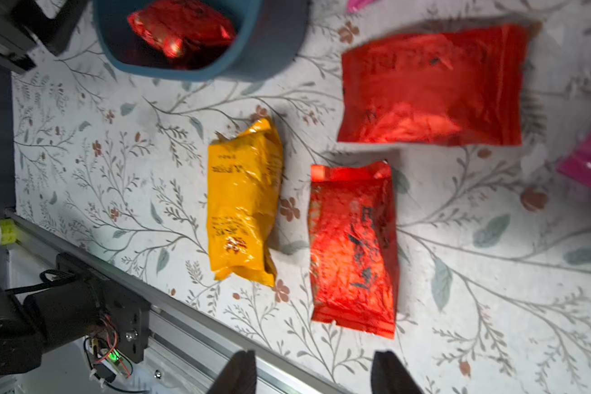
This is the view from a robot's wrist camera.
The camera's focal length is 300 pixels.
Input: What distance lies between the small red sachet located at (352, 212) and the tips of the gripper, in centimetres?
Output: My estimate: 10.2 centimetres.
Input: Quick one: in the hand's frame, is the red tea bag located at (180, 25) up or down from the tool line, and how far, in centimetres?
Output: It's 9.1 centimetres up in the gripper's frame.
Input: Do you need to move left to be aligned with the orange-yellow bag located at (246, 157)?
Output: Yes.
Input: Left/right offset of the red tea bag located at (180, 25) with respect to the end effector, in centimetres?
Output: My estimate is 10.0 centimetres left.
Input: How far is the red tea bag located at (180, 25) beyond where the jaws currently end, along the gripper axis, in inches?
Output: Approximately 7.2 inches.
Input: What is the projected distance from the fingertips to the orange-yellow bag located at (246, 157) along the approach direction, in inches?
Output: That'd be 5.2 inches.
